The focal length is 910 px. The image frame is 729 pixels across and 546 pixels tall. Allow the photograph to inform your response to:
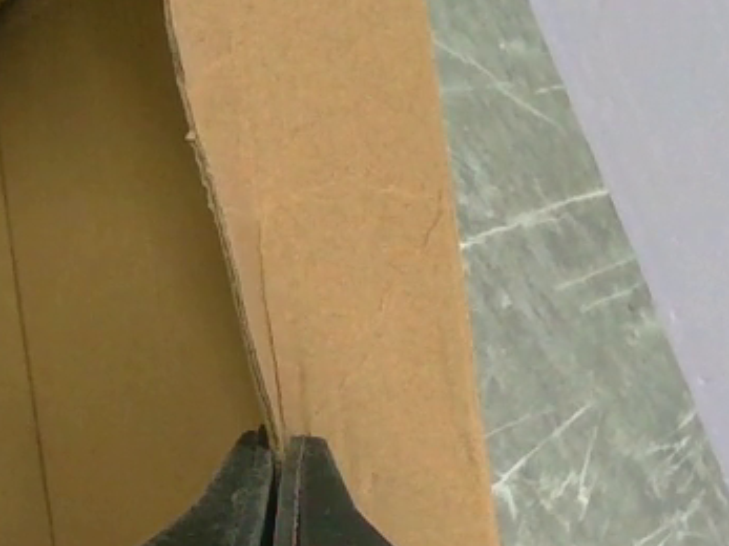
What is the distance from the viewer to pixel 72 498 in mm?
270

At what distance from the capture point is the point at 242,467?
120mm

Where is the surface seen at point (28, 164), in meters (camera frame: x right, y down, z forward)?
(-0.103, -0.033, 0.277)

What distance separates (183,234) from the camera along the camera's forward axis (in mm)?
222

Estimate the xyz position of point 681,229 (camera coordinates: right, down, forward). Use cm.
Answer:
(18.8, -2.5, 55.7)

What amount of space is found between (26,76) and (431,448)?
0.188 metres

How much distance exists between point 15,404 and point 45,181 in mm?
71

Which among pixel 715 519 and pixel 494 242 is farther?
pixel 715 519

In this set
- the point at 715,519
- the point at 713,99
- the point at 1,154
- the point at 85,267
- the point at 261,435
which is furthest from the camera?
the point at 715,519

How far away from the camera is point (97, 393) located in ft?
0.840

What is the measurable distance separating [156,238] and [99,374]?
1.94 inches

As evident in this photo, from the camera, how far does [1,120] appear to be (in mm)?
289

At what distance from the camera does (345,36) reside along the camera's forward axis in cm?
15.7

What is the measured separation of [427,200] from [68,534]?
0.177 meters

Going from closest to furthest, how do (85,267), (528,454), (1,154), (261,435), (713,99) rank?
(261,435), (85,267), (1,154), (528,454), (713,99)

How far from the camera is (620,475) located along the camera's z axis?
52.8cm

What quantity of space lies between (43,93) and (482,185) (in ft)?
0.857

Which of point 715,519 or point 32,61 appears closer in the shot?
point 32,61

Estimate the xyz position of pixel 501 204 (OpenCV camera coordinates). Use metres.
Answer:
(0.071, -0.035, 0.486)

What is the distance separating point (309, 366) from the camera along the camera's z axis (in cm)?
14.2

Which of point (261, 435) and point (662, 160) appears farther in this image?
point (662, 160)

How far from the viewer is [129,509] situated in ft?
0.803

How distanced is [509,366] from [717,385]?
19.7cm
